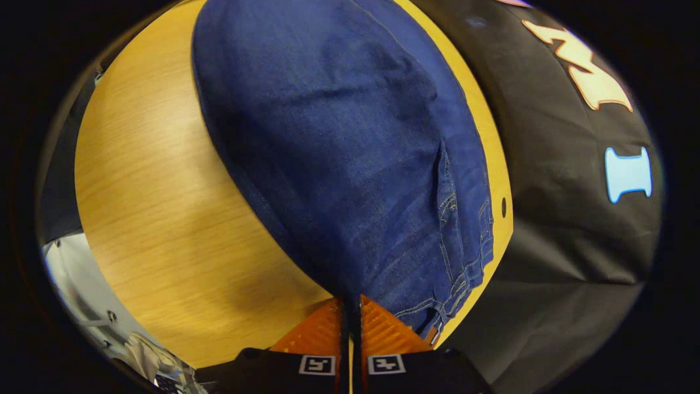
| distance the surface at (x=186, y=265) to the surface at (x=337, y=143) (centimeters) | 12.5 |
| camera range to the surface at (x=492, y=242) (centimeters) | 31.0 |
| direct distance the surface at (x=492, y=242)–the surface at (x=433, y=136) (centimeters) | 27.2 |
| deeper of the surface at (x=433, y=136) and the surface at (x=186, y=265) | surface at (x=433, y=136) |
